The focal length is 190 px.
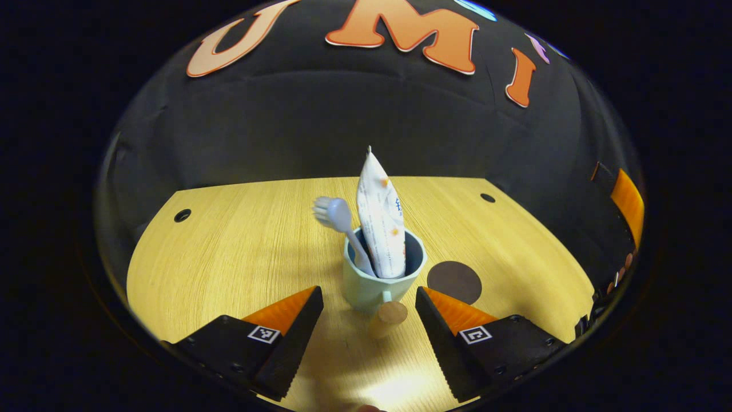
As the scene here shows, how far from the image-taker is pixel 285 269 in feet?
0.833

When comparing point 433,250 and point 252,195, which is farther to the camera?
point 252,195

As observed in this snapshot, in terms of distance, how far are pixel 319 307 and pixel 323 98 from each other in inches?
16.98

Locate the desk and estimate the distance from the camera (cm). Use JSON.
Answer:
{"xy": [241, 251], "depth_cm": 26.5}

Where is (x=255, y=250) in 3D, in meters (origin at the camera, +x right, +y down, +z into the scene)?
(-0.194, 0.083, 0.275)

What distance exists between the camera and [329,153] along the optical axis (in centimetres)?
44.1

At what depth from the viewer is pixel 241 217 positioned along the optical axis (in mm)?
338

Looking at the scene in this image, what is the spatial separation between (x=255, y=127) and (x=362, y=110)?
262 mm

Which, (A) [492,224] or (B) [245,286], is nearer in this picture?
(B) [245,286]

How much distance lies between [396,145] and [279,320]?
19.06 inches

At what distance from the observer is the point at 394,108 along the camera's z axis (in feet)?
1.249

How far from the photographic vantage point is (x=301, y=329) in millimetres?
85

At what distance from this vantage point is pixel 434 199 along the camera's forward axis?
1.488 feet

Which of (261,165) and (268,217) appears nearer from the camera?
(268,217)

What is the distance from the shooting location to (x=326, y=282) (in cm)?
24.4

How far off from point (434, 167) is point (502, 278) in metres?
0.418

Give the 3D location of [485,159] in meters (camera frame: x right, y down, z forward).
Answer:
(0.443, -0.208, 0.543)

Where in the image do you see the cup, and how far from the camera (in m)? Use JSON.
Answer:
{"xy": [365, 288], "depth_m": 0.162}

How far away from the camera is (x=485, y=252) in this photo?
12.20 inches
